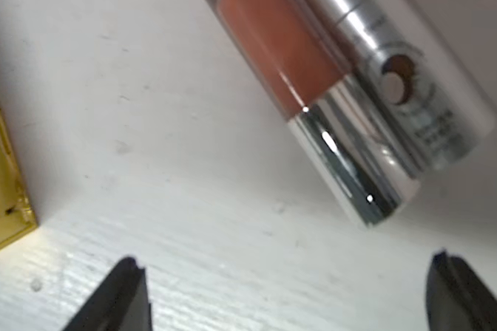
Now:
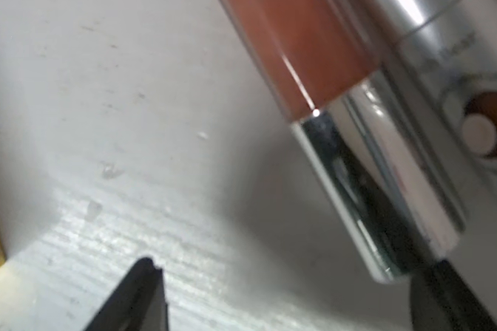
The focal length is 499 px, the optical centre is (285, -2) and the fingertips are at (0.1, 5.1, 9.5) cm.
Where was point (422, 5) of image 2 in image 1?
out of view
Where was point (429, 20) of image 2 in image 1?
[352, 8]
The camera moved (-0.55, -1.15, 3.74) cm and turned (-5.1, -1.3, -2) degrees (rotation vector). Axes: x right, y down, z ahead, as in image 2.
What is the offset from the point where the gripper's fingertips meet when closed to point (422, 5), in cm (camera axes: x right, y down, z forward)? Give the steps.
Match in image 1: out of view, so can't triangulate
Depth by eye ≈ 9.1 cm
Right of the camera = (x − centre x) × depth / focal length = (422 − 285) × 9.1 / 499 = 2.5 cm
Down from the camera = (y − centre y) × depth / focal length = (5 − (-2)) × 9.1 / 499 = 0.1 cm
From the fingertips = (right, down, depth) − fingertips = (2.5, 0.1, 9.1) − (0.1, 5.1, 9.5) = (2.4, -5.0, -0.4) cm
Would the fingertips close on that exact spot? no
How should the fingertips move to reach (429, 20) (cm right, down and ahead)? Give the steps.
Match in image 1: (352, 8)
Lens distortion: small
Corrected for the turn = (352, 8) rotated by (5.1, 1.3, 2) degrees = (364, -34)
Parallax in x = 364 − 429 = -65 px
Pixels from centre = 364 − 285 = 79 px
Depth = (focal length × move right − pixels from centre × move ahead) / parallax = (499 × (-0.55) − 79 × 3.74) / (-65) = (-274.45 − 295.46) / (-65) = -569.91 / (-65) = 8.8 cm
Right of the camera = (x − centre x) × depth / focal length = (429 − 285) × 8.8 / 499 = 2.5 cm
Down from the camera = (y − centre y) × depth / focal length = (20 − (-2)) × 8.8 / 499 = 0.4 cm
From the fingertips = (right, down, depth) − fingertips = (2.5, 0.4, 8.8) − (0.1, 5.1, 9.5) = (2.4, -4.7, -0.7) cm
Would the fingertips close on that exact spot? no
